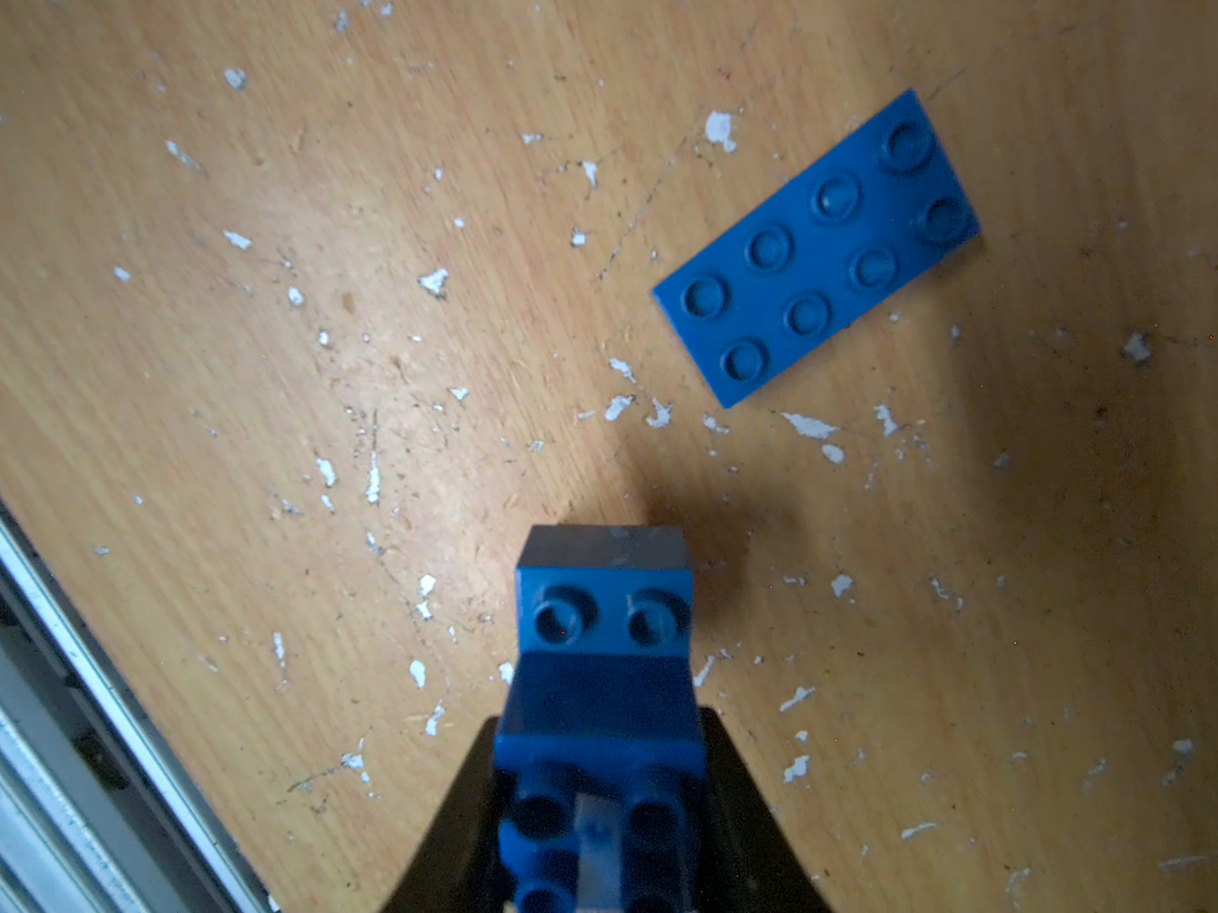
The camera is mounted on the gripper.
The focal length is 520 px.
Exceeds 5.4 centimeters in width: the loose blue oblong brick seen at (817, 247)?
(A) Yes
(B) No

(B) No

Which is farther from the spot the photo was taken from, the loose blue oblong brick seen at (817, 247) or the small blue brick seen at (596, 782)?
(A) the loose blue oblong brick
(B) the small blue brick

(A) the loose blue oblong brick

